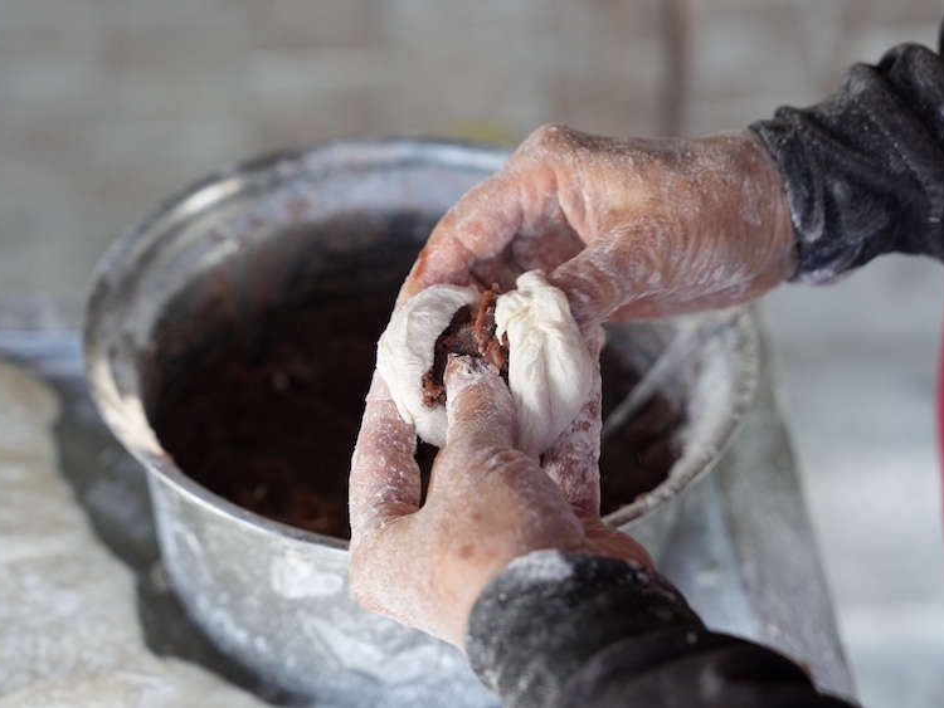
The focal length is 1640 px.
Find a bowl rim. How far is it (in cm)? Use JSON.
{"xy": [273, 172], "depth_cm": 66.3}
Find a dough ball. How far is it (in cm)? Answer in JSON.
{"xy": [530, 359], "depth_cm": 51.5}
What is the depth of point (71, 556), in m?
0.65
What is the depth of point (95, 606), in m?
0.64
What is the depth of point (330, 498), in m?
0.66
